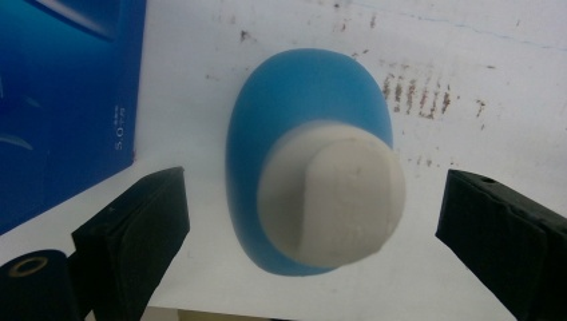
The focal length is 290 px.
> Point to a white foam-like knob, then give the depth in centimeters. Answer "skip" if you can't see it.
(337, 197), 5.3 cm
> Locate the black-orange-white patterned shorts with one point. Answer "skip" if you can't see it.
skip
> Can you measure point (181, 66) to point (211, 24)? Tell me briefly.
Around 4.0 cm.
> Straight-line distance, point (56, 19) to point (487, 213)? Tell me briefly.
About 18.0 cm apart.
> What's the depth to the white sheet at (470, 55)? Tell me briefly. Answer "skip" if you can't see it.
About 24.5 cm.
